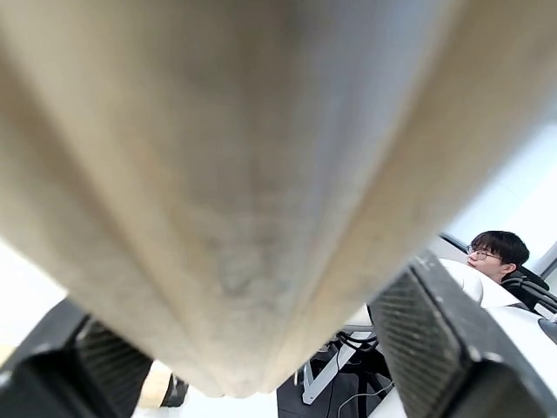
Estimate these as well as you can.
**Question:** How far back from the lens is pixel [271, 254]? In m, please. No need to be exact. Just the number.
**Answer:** 0.05

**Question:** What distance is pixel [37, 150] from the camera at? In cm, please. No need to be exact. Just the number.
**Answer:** 4

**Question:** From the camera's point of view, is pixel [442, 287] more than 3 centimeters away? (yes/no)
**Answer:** yes

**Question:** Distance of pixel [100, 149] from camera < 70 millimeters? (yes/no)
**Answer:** yes

